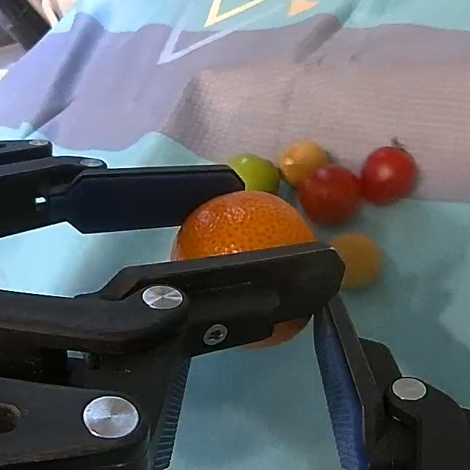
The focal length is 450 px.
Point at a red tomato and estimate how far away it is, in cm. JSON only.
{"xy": [331, 194], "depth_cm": 21.4}
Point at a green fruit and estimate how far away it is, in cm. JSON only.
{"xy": [258, 172], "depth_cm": 22.7}
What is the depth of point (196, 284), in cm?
7.9
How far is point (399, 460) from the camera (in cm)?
6.1
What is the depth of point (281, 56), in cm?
29.3
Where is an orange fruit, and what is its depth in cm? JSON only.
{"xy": [242, 220], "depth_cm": 11.1}
